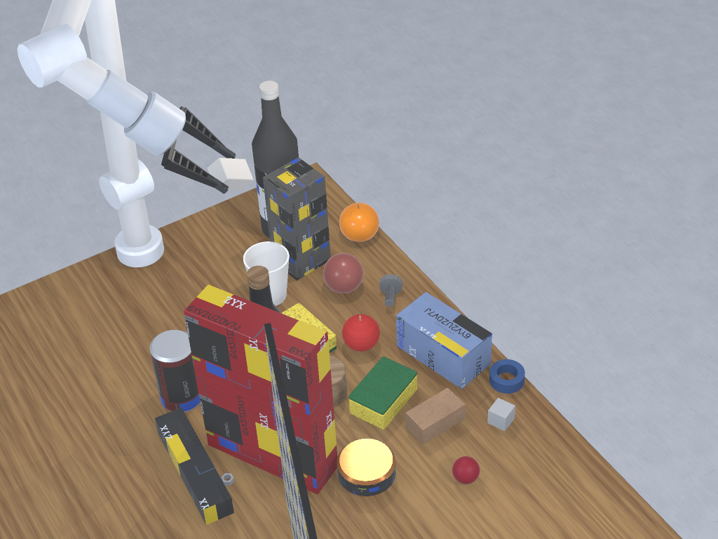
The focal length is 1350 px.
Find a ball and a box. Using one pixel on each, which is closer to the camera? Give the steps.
Ball: at (465, 469), depth ≈ 191.9 cm
Box: at (299, 215), depth ≈ 217.7 cm
Depths: 191.9 < 217.7
Answer: ball
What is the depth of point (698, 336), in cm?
327.4
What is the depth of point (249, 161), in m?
3.828
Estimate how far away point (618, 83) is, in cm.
402.8
